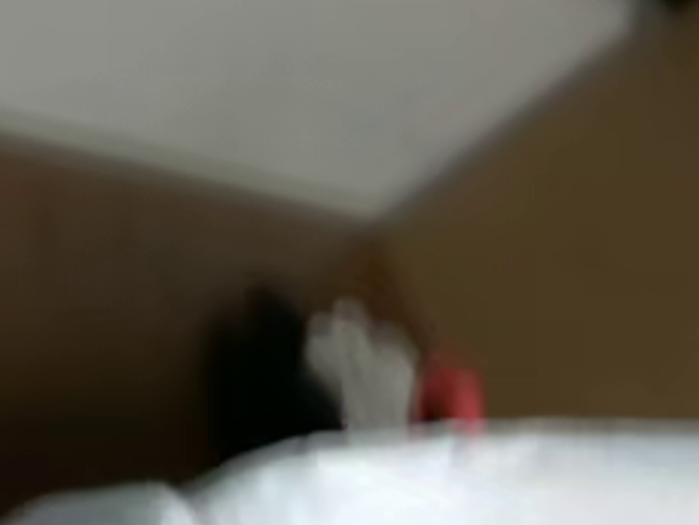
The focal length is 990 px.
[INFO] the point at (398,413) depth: 819 mm.
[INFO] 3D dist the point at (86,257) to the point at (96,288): 28 mm.
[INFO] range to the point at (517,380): 1072 mm.
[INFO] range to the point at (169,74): 775 mm.
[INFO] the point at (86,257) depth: 719 mm.
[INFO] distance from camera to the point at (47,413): 598 mm.
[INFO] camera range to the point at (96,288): 705 mm.
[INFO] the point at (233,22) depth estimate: 758 mm.
